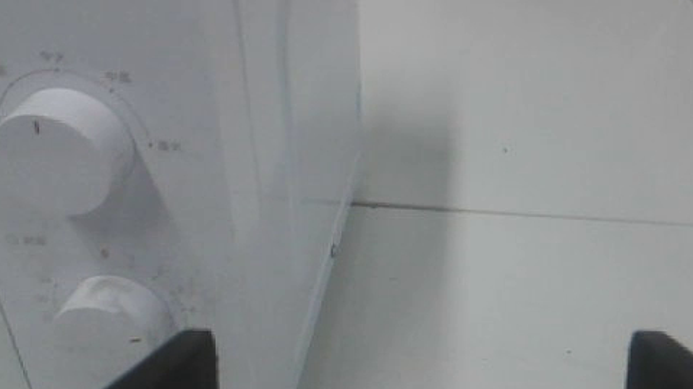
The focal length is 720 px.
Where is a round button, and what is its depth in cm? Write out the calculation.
Pixel: (62, 151)
Edge pixels: (22, 195), (103, 104)
Span in pixels = sqrt((103 - 22)^2 + (195 - 104)^2) = 122 px
True span: about 3.9 cm
Depth = focal length * true span / span in pixels = 720 * 3.9 / 122 = 23.0 cm
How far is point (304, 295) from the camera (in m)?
0.374
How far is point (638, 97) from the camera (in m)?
0.746
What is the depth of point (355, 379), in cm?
39.7
